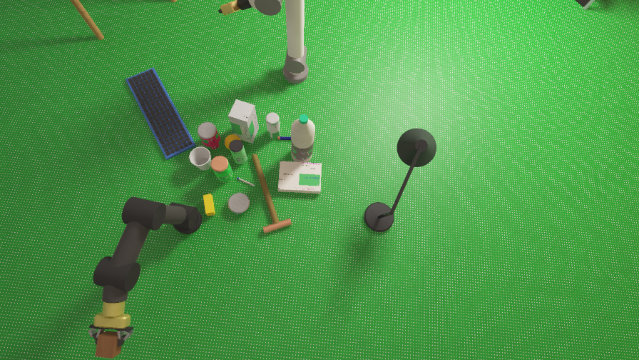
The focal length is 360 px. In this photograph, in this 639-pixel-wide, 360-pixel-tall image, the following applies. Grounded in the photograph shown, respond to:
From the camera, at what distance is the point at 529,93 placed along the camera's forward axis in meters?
1.717

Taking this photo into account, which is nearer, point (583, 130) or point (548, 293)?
point (548, 293)

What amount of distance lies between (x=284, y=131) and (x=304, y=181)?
258 mm

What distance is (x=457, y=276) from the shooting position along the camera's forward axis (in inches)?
55.38

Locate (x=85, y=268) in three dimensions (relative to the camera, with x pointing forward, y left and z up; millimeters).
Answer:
(1324, 857, -325)

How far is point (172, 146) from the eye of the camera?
1.488 meters

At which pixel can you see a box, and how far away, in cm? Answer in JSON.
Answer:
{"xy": [244, 121], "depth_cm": 135.7}

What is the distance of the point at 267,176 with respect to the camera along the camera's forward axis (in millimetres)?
1490

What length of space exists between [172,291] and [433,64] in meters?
1.503

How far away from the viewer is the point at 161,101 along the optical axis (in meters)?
1.555

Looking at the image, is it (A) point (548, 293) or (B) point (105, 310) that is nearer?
(B) point (105, 310)

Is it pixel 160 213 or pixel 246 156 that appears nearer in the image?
pixel 160 213

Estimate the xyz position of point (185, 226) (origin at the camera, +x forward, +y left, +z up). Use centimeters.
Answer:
(129.5, 48.1, -16.5)

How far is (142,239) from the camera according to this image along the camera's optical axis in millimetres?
1014

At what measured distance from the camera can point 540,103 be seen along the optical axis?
1703mm

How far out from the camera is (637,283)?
1446 mm

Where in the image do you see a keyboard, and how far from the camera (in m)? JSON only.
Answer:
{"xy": [160, 113], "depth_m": 1.536}

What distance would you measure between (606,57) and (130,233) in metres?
2.262

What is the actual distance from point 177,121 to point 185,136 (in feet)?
0.252

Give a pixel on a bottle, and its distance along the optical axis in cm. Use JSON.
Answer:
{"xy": [302, 139], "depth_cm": 130.0}

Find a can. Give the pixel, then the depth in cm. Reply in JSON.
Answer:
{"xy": [239, 203], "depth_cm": 140.8}
